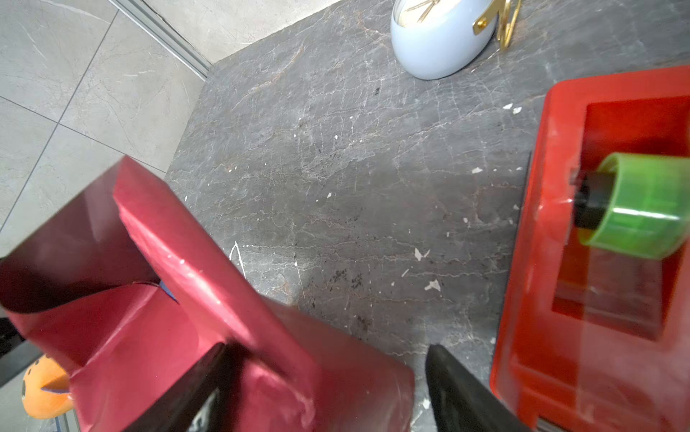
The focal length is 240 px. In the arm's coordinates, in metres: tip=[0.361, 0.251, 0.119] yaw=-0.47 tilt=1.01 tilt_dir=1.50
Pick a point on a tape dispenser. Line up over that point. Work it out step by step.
Tape dispenser: pixel (530, 318)
Where the gripper would land: (327, 354)
Gap right in the image ≈ 0.072 m
Gap up in the image ≈ 0.012 m
Image right, in the arm's axes = (cos(yaw), sin(yaw)) = (cos(-0.47), sin(-0.47)) = (0.892, -0.453)
Image up, in the arm's axes = (-sin(yaw), cos(yaw)) = (0.453, 0.892)
Move = gap right * image right + gap up * image up = 0.072 * (0.892, -0.453) + 0.012 * (0.453, 0.892) = (0.070, -0.022) m
Target = tip + move = (0.361, 0.251) + (0.070, -0.022) = (0.431, 0.229) m
Length of the move = sqrt(0.070^2 + (-0.022)^2) = 0.073 m
Lined up already (within 0.02 m)? 0.073 >= 0.02, so no
